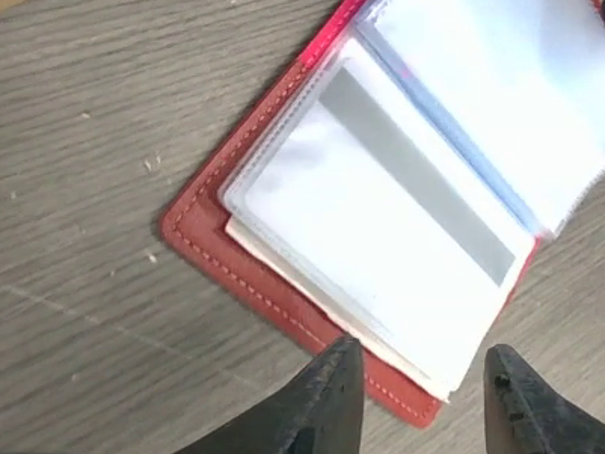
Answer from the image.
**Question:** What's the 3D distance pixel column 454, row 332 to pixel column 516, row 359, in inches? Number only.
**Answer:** 3.1

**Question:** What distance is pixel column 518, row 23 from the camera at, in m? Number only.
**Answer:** 0.199

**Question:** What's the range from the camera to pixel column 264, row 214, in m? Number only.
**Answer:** 0.165

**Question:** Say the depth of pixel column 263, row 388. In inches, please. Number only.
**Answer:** 7.2

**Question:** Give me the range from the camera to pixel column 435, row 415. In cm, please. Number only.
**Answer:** 20.2

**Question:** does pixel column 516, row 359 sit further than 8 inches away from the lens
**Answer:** No

